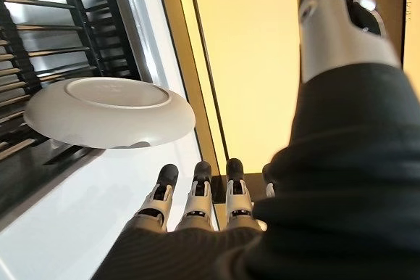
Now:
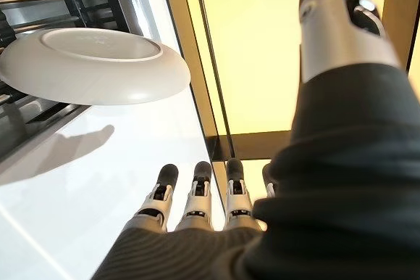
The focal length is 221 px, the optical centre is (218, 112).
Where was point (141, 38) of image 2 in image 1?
[152, 86]
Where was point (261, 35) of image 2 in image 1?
[260, 79]
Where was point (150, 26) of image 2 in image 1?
[159, 73]
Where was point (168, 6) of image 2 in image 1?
[175, 55]
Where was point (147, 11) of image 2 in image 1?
[157, 60]
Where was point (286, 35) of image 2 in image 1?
[283, 78]
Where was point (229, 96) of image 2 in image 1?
[231, 134]
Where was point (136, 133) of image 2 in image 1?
[142, 173]
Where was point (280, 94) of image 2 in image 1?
[281, 133]
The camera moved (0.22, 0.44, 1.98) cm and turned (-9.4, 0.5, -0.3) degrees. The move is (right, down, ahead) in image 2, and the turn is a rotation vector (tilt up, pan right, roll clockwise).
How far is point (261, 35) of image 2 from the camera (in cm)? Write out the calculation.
Same point in image 1: (260, 79)
Lens distortion: small
Without the rotation = (260, 79) rotated by (9.4, -0.5, 0.3) degrees = (260, 41)
Parallax in y = 41 - 35 = 6 px, too small to triangulate
Depth by eye ≈ 47.2 cm
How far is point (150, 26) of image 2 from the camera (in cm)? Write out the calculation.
Same point in image 1: (159, 73)
Lens distortion: small
Without the rotation = (159, 73) rotated by (9.4, -0.5, 0.3) degrees = (155, 34)
Parallax in y = 34 - 26 = 8 px, too small to triangulate
Depth by eye ≈ 38.3 cm
